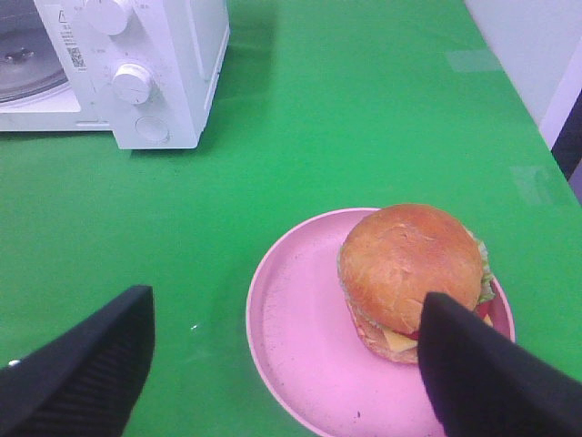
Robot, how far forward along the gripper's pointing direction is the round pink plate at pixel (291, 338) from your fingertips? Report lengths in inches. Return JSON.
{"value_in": 8.0}
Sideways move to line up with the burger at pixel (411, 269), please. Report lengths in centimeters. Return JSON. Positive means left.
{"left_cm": -8.4}
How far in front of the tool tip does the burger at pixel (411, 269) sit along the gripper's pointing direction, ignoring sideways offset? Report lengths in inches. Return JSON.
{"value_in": 6.5}
